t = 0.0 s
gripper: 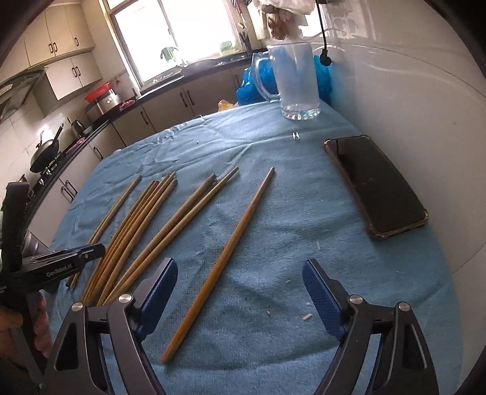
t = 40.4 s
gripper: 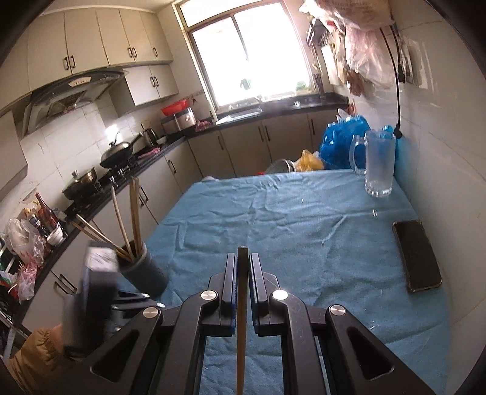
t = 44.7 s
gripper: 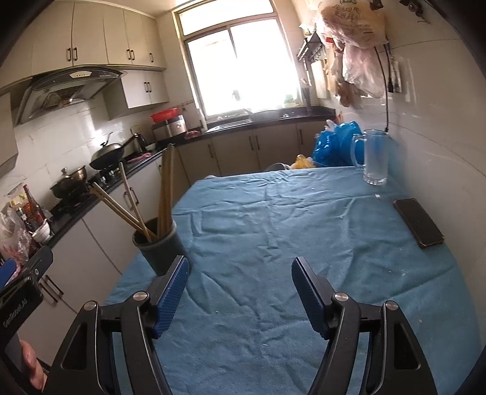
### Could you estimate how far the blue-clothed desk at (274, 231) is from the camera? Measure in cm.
Roughly 37.7 centimeters.

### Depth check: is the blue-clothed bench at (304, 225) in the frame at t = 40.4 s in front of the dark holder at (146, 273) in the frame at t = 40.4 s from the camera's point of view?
no

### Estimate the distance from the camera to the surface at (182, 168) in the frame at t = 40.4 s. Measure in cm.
Roughly 155.9 centimeters from the viewpoint.

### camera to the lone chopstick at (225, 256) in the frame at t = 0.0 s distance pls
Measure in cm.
It's about 16.3 centimeters away.

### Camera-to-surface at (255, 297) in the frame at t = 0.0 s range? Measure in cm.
Depth: 13.5 centimeters.

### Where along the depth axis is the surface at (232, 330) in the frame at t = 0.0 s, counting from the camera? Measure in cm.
12.1 centimeters from the camera.

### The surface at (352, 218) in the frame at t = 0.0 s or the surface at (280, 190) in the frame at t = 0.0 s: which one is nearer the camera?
It's the surface at (352, 218) in the frame at t = 0.0 s.

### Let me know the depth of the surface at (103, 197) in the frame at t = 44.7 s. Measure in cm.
That's 26.1 centimeters.

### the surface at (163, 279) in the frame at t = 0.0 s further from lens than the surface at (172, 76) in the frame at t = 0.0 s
no

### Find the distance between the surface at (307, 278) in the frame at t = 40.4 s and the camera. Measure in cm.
Somewhere near 28.1 centimeters.

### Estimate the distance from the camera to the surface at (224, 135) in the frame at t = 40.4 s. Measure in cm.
Depth: 149.9 centimeters.

